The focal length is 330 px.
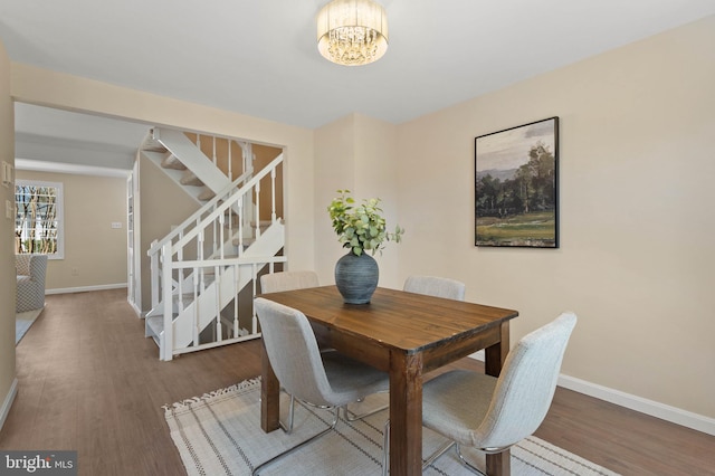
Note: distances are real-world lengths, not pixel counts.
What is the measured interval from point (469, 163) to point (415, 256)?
1.04 metres

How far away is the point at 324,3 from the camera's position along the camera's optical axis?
166cm

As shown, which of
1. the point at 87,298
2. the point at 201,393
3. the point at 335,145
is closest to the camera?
the point at 201,393

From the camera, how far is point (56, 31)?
1.88 metres

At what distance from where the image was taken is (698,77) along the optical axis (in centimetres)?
183

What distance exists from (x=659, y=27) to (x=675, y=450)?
2287 millimetres

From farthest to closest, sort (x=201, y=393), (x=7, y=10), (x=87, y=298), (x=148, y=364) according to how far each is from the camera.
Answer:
(x=87, y=298), (x=148, y=364), (x=201, y=393), (x=7, y=10)

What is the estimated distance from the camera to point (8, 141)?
82.7 inches

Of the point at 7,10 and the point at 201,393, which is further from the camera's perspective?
the point at 201,393

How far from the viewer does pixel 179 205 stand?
5195mm

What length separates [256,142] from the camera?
340 centimetres

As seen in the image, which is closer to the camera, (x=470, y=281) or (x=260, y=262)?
(x=470, y=281)

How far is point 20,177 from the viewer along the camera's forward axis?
5.93 m

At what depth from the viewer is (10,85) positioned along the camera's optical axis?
2150 mm

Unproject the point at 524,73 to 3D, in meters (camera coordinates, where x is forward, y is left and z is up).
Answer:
(2.42, -1.22, 1.20)

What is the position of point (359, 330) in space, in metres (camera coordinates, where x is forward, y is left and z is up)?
(1.26, -0.01, -0.35)

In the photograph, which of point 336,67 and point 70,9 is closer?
point 70,9

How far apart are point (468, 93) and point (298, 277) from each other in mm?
2048

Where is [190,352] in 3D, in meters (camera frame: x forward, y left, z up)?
(3.05, 1.54, -1.05)

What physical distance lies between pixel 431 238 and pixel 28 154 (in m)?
5.63

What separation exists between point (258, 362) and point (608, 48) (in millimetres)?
3416

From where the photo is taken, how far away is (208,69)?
7.61 ft

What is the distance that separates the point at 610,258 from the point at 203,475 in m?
2.59
